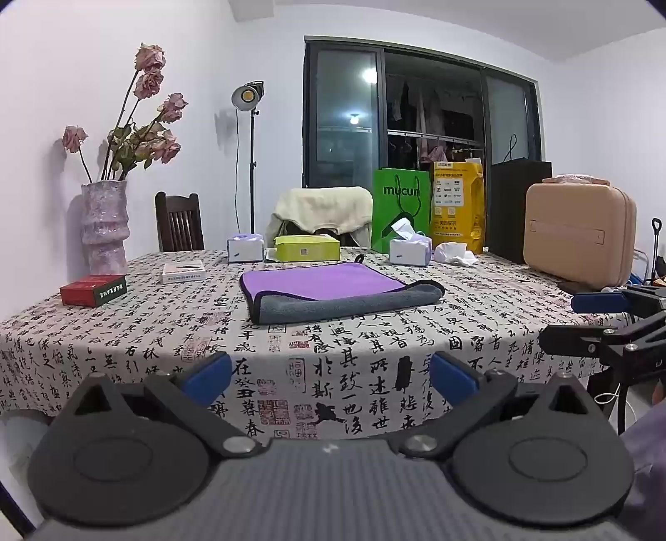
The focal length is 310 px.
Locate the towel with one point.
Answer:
(333, 291)

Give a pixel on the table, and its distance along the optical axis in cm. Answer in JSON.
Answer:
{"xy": [125, 333], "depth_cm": 34.6}

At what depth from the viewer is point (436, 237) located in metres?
1.006

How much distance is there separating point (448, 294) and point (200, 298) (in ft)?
1.426

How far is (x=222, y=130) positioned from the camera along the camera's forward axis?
1.912 meters

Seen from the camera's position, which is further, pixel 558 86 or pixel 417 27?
pixel 558 86

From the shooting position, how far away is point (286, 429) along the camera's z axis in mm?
332

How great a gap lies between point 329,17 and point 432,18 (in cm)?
98.0

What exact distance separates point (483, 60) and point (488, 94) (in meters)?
0.353

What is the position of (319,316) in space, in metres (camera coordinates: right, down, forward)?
(-0.016, 0.052, 0.411)

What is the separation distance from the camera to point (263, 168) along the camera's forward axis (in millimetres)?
2128

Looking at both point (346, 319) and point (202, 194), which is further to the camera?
point (202, 194)

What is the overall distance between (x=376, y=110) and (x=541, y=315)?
237.3cm

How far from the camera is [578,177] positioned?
543mm

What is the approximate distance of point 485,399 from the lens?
0.074m

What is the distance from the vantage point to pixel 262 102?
81.10 inches

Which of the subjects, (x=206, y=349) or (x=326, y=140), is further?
(x=326, y=140)

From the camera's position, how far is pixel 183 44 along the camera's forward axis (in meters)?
1.076

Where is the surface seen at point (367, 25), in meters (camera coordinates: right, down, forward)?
(0.311, -2.158, 2.004)
